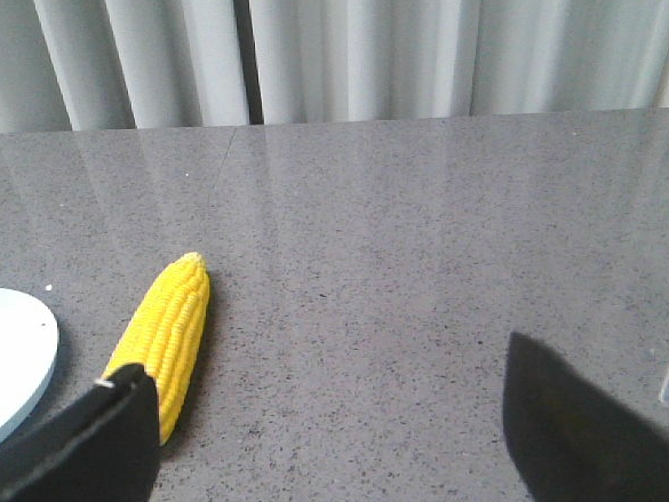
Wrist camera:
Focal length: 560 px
### Work out how far the point at (x=359, y=58) is from the camera's viewpoint. Answer in m. Format: JSON
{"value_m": 0.708}

### If I'm looking through this camera, how far away is the point at (x=149, y=237)? Answer in m. Format: JSON
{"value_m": 0.533}

### Where along the depth axis is the corn at (x=168, y=333), counting from the camera? Answer in m. Format: JSON
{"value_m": 0.359}

### Distance of the point at (x=45, y=265) from the lens? Answer in m. Format: JSON
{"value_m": 0.500}

